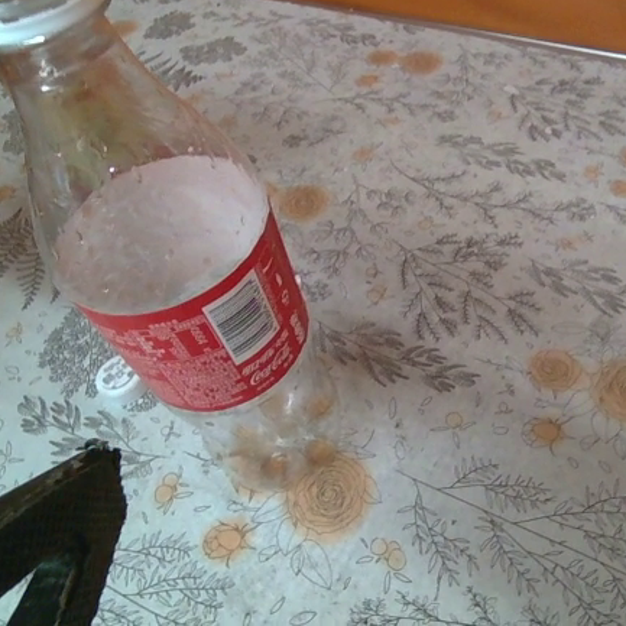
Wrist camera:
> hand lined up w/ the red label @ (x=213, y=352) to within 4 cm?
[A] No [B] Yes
A
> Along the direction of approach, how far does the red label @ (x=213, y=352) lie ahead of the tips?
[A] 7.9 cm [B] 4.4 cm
A
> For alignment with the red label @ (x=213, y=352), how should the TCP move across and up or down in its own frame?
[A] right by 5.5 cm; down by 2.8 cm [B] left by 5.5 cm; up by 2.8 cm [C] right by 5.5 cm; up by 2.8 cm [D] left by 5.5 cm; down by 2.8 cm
D
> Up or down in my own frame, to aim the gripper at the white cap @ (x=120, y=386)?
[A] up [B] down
B
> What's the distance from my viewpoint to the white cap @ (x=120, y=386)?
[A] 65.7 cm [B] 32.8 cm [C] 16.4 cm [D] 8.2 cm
B
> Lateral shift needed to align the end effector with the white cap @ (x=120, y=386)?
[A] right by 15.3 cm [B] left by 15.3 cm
B
